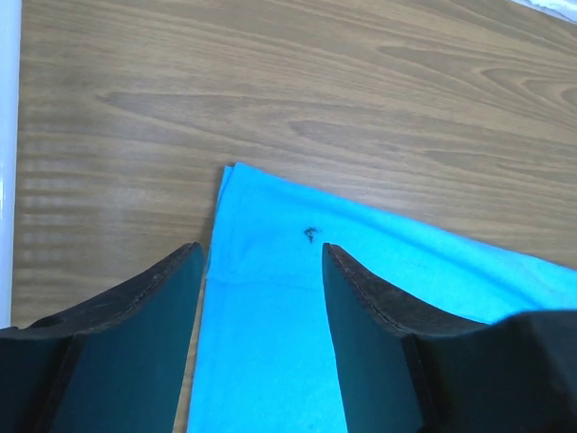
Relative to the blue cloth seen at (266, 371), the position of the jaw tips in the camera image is higher.
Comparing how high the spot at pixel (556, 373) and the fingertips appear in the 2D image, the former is lower.
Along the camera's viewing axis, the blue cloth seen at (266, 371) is 10.2 inches out.
